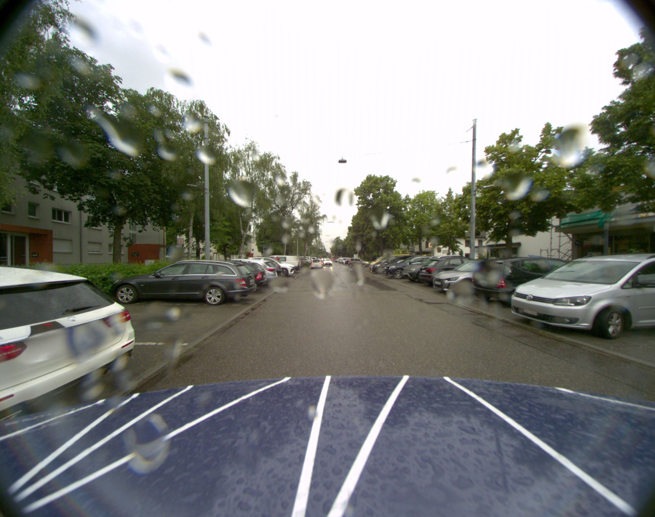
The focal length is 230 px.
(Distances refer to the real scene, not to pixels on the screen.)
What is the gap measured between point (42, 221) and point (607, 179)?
36059mm

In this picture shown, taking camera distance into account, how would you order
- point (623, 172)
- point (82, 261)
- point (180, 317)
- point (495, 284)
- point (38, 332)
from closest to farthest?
point (38, 332)
point (180, 317)
point (495, 284)
point (623, 172)
point (82, 261)

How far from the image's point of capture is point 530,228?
63.0 feet

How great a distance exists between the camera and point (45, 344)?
2.10 metres

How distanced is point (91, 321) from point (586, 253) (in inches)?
1108

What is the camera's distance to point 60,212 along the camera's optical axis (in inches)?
806

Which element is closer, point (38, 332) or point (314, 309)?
point (38, 332)

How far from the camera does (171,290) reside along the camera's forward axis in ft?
24.1

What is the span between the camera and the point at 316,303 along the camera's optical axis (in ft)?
27.9

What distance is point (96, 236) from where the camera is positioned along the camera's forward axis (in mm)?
24568

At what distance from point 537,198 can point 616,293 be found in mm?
15803

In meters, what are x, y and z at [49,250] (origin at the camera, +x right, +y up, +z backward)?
(-18.94, 0.75, -15.60)

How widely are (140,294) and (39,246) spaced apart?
1590 centimetres

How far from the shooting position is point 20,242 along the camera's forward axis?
49.7 feet

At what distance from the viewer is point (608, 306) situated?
14.4 ft

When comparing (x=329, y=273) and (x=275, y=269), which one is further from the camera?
(x=329, y=273)

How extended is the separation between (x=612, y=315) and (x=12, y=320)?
8.82 meters

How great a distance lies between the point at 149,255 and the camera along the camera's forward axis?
30.8m

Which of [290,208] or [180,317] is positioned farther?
[290,208]

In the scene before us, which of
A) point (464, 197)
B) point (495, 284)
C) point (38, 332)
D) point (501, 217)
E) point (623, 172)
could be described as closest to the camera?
point (38, 332)

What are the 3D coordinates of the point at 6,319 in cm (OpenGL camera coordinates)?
(-288, -52, -206)

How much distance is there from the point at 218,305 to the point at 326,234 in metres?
62.9

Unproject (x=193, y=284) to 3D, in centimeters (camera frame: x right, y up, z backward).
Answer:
(-433, -75, -734)
